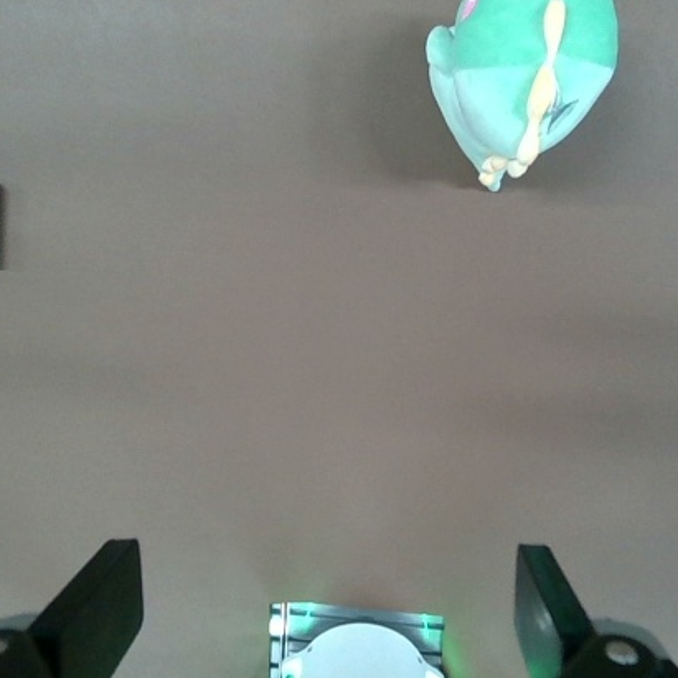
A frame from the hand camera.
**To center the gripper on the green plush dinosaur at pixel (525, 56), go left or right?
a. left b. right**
b. right

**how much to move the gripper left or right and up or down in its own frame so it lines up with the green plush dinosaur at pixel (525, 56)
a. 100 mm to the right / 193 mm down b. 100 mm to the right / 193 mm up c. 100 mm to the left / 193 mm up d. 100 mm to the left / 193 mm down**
b. 100 mm to the right / 193 mm up

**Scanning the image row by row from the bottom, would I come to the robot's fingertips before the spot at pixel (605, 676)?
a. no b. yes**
a. no

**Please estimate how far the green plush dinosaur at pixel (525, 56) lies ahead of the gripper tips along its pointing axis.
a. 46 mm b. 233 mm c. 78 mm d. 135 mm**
b. 233 mm

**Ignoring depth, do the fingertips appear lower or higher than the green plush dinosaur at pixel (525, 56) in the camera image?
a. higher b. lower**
b. lower

